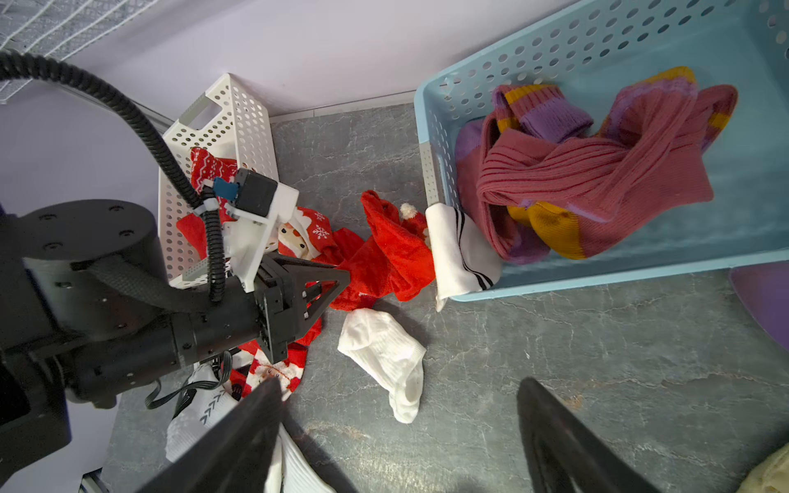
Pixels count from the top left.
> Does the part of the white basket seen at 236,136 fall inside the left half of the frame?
yes
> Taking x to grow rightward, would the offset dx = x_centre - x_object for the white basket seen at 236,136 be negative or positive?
positive
